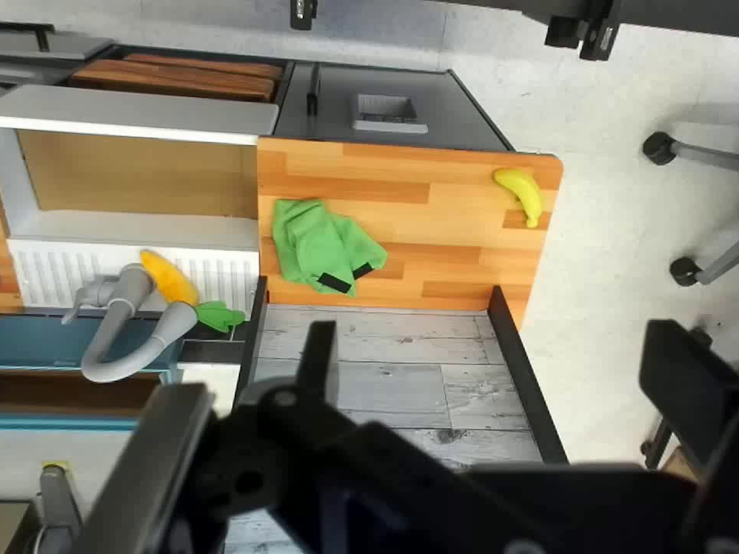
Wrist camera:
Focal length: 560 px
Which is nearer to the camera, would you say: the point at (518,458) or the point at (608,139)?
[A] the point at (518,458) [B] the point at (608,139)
A
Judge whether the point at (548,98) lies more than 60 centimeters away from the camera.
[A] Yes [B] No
A
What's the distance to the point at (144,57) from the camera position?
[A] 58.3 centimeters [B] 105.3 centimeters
B
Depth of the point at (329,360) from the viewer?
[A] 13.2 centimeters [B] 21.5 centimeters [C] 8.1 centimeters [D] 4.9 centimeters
A
